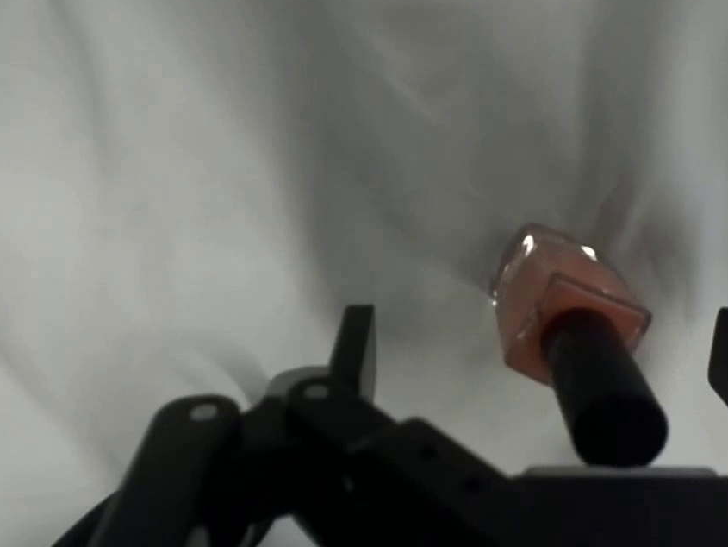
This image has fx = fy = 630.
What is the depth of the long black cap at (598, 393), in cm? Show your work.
Actual size ≈ 1.7 cm
Edges: (562, 414), (640, 371)
Apparent size = √((640 - 562)² + (414 - 371)²) = 89 px
Distance = focal length × actual size / apparent size = 630 × 1.7 / 89 = 12.0 cm
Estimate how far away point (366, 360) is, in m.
0.134
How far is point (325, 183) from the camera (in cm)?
18.0
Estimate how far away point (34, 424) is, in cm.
20.8
